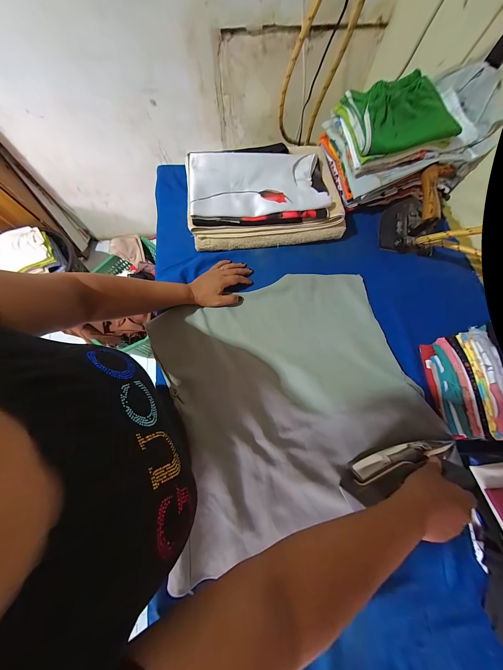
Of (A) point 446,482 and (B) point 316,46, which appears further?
(B) point 316,46

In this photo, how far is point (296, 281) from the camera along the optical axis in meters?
0.515

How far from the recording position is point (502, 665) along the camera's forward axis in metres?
0.338

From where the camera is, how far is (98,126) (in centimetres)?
106.1

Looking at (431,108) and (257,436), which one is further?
(431,108)

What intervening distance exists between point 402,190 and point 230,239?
0.493 metres

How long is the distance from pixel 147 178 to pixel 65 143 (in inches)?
15.20

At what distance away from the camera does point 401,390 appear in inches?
16.71

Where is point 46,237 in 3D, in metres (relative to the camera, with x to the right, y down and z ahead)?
(-1.166, -0.552, 1.228)

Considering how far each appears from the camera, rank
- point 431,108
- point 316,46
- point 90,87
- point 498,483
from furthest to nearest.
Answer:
point 90,87 > point 316,46 > point 431,108 > point 498,483

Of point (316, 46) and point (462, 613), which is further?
point (316, 46)

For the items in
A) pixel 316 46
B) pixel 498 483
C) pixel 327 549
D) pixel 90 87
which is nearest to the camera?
pixel 327 549

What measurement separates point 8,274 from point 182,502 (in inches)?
13.01

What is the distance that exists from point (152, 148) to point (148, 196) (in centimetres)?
29.0

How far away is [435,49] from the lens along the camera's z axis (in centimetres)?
61.0

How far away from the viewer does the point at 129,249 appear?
1182 mm

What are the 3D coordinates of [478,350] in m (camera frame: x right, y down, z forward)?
(0.391, 0.027, 0.373)

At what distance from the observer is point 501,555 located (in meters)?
0.334

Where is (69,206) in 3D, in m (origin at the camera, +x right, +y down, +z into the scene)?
(-1.148, -0.810, 1.361)

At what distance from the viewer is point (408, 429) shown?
419 mm

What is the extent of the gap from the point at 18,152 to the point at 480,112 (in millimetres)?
1859

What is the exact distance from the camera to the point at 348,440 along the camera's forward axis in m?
0.413

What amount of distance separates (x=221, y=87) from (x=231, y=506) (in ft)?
4.765
